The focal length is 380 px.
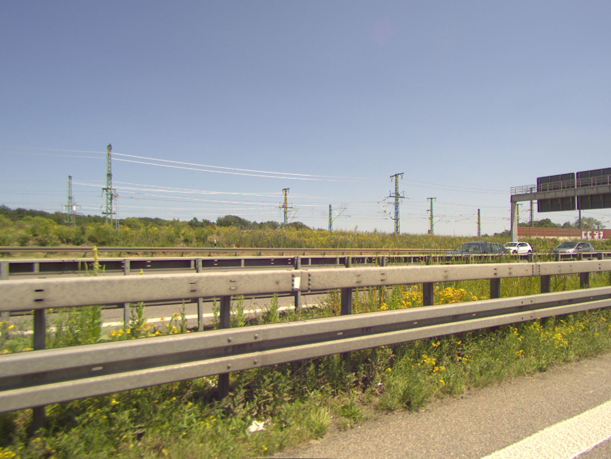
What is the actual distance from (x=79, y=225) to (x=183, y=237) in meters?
7.47

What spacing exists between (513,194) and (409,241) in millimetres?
17420

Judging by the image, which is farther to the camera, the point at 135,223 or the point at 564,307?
the point at 135,223

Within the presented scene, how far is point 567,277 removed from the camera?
7671mm

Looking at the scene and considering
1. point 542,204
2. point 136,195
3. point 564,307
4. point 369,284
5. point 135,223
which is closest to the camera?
point 369,284

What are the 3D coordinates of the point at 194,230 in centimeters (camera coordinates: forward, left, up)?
(3141, 935, -10)

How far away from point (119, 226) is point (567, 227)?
7993cm

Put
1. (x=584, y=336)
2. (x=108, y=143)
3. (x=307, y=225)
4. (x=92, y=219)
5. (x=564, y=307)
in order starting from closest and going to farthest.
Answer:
(x=584, y=336) < (x=564, y=307) < (x=92, y=219) < (x=307, y=225) < (x=108, y=143)

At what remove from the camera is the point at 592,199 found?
43.6 meters

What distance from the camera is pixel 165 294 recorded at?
2.82m

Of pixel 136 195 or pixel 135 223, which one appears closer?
pixel 135 223

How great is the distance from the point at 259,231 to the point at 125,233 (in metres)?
10.9

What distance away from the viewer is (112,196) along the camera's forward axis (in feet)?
141

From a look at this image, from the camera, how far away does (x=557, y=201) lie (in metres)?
45.5

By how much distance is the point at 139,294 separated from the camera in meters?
2.71

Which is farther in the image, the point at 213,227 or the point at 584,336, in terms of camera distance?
the point at 213,227

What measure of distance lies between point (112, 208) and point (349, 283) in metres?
46.1

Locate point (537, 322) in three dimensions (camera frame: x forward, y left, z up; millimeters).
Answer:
(5263, -3200, -1235)

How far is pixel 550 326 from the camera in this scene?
534 centimetres

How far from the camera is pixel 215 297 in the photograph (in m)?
3.11

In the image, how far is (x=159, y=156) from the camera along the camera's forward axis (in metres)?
44.4

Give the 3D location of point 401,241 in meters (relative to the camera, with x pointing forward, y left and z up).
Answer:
(43.07, -10.87, -1.33)

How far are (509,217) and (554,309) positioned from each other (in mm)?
50551
